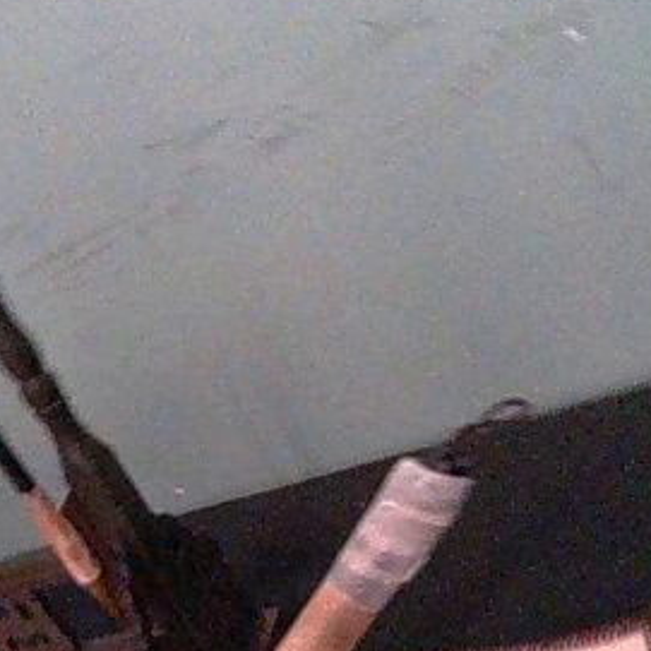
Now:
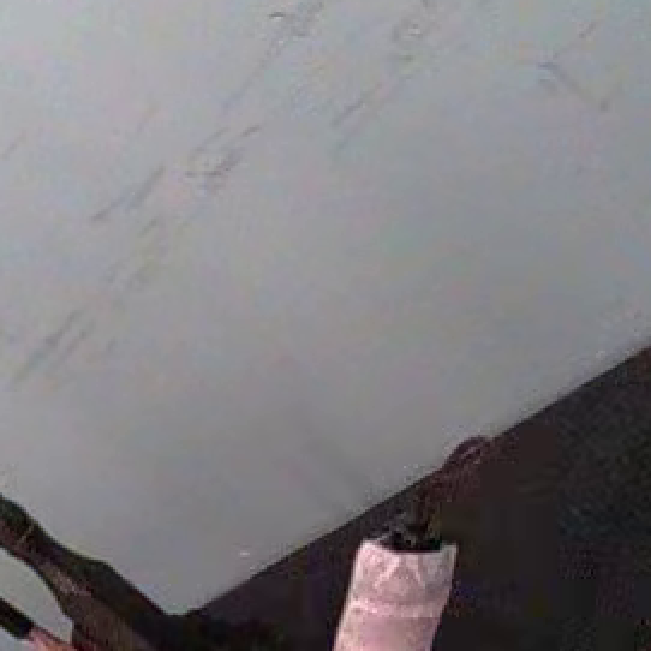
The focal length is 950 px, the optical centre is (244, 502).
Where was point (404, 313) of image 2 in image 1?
[392, 314]
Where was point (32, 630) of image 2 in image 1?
[34, 488]
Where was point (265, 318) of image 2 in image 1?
[270, 283]
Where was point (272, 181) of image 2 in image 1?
[316, 164]
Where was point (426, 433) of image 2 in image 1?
[377, 425]
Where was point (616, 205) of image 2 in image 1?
[594, 274]
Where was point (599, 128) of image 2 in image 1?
[601, 205]
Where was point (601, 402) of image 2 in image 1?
[535, 436]
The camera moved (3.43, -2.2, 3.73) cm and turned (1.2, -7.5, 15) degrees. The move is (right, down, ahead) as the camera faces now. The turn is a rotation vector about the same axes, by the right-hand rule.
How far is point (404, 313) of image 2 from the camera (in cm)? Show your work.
Same point in image 1: (392, 314)
Lens distortion: small
Corrected for the turn = (392, 314) rotated by (-1.2, 7.5, -15) degrees = (467, 281)
Shift in x = 467 - 404 = 63 px
Pixels from centre = 467 - 244 = 223 px
Depth = (focal length × move right - pixels from centre × move ahead) / shift = (950 × 3.43 - 223 × 3.73) / 63 = (3258.5 - 831.79) / 63 = 2426.71 / 63 = 38.5 cm
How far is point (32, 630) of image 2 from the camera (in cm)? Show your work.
Same point in image 1: (34, 488)
Lens distortion: small
Corrected for the turn = (34, 488) rotated by (-1.2, 7.5, -15) degrees = (166, 546)
Shift in x = 166 - 32 = 134 px
Pixels from centre = 166 - 244 = -78 px
Depth = (focal length × move right - pixels from centre × move ahead) / shift = (950 × 3.43 - (-78) × 3.73) / 134 = (3258.5 - (-290.94)) / 134 = 3549.44 / 134 = 26.5 cm
